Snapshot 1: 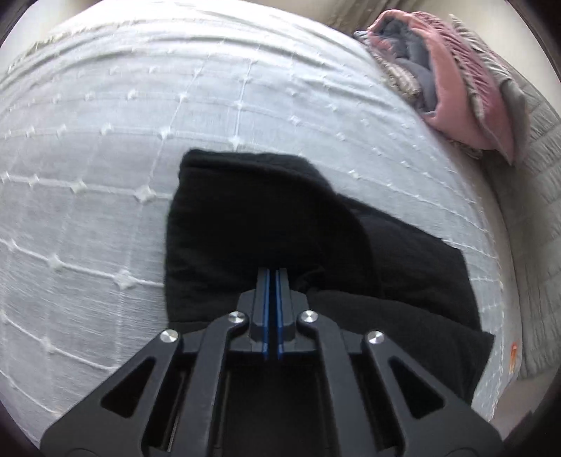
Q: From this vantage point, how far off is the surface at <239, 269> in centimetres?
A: 12.1 cm
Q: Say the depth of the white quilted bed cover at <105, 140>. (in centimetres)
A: 14.8 cm
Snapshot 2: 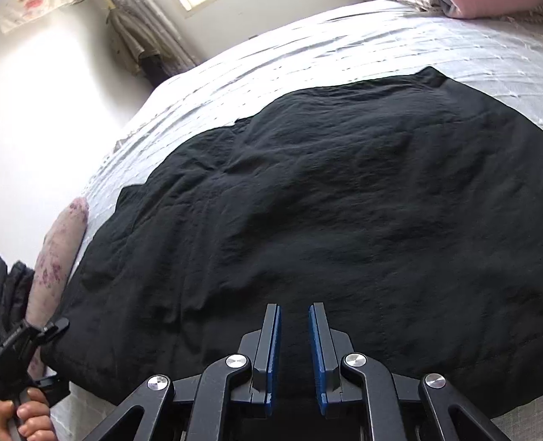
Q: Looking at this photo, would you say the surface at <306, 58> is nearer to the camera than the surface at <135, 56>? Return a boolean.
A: true
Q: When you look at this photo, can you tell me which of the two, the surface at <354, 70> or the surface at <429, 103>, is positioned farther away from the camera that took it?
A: the surface at <354, 70>
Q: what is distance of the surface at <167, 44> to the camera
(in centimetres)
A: 163.4 cm
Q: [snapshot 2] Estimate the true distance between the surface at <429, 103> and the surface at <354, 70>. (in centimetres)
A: 23.3 cm
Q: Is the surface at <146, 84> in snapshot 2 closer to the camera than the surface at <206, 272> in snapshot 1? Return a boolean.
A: false
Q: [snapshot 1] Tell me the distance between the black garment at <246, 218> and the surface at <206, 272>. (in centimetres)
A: 3.9 cm
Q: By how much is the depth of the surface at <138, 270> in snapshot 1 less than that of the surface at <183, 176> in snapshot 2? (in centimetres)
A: 18.3 cm
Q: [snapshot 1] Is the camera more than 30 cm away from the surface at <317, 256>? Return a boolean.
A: false
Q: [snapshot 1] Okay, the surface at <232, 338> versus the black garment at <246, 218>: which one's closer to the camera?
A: the surface at <232, 338>
